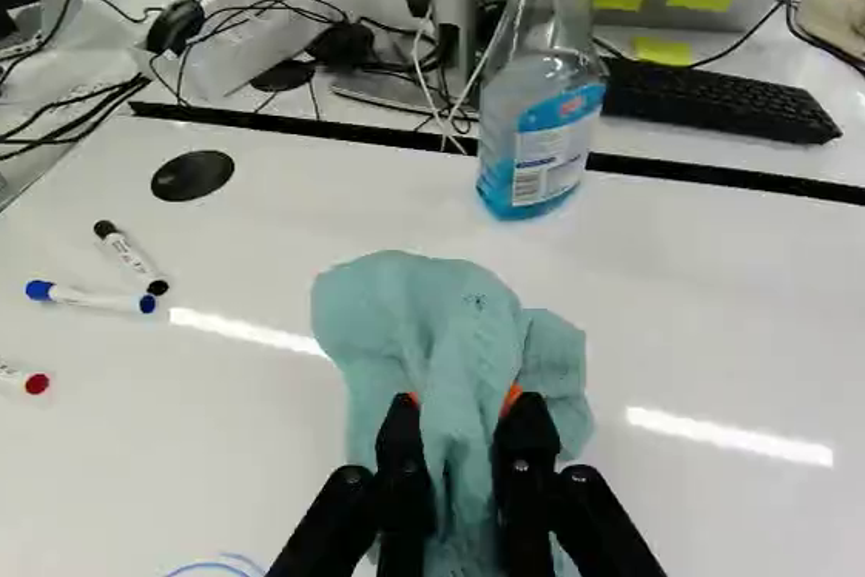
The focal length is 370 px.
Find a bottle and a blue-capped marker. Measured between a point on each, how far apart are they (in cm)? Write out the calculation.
Bottle: pixel (543, 77), depth ≈ 27.3 cm
Blue-capped marker: pixel (42, 290), depth ≈ 31.4 cm
Offset across the image ≈ 45.7 cm
Depth offset = 31.4 − 27.3 = 4.1 cm
Straight-line distance = √(offset across the image² + depth offset²) = √(45.7² + 4.1²) = 45.9 cm
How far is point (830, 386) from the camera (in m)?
0.278
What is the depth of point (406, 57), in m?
0.524
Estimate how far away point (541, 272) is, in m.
0.341
